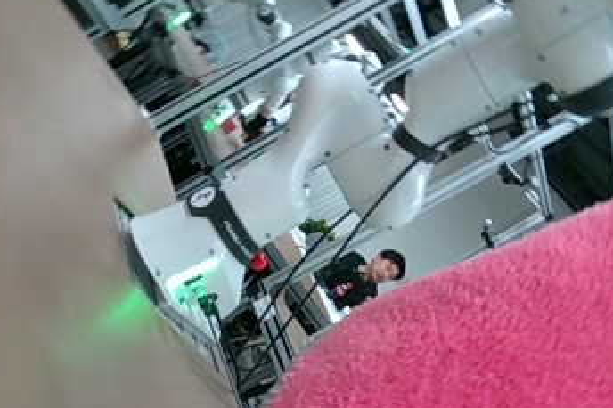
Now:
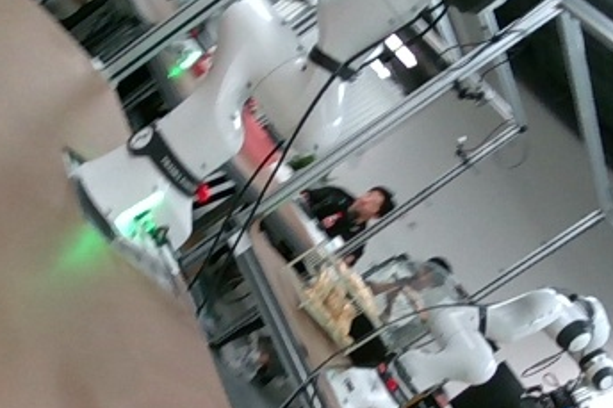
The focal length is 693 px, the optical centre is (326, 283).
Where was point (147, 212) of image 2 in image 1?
[198, 278]
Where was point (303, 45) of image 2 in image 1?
[387, 121]
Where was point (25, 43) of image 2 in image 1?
[81, 85]
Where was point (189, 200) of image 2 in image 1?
[243, 268]
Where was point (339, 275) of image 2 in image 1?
hidden
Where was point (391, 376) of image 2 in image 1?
out of view
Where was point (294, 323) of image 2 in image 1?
hidden
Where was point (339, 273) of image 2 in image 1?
hidden
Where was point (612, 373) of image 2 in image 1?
out of view
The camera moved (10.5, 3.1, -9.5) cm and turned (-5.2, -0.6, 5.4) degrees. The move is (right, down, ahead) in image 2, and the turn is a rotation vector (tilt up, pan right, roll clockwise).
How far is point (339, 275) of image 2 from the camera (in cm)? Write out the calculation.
Match in image 1: hidden, so can't triangulate
Depth ≈ 224.4 cm
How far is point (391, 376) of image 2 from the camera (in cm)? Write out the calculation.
Match in image 1: out of view, so can't triangulate
Depth ≈ 198.4 cm
